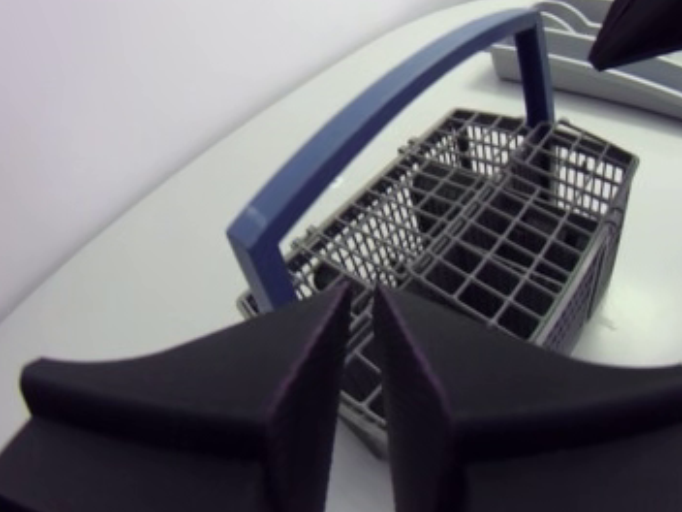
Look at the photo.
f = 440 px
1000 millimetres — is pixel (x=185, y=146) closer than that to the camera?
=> yes
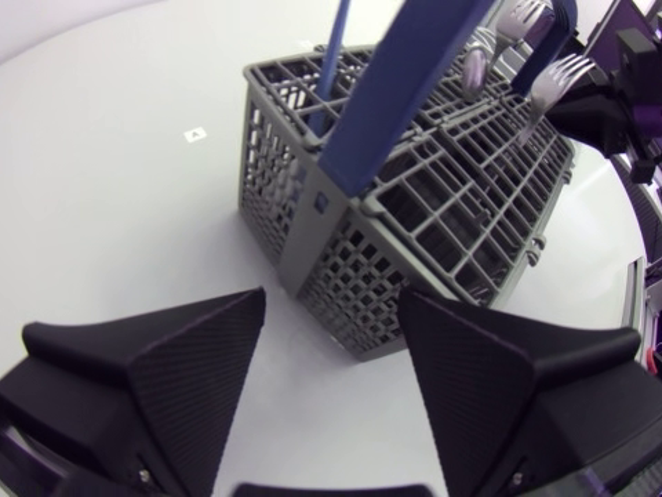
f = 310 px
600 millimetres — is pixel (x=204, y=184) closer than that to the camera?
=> yes
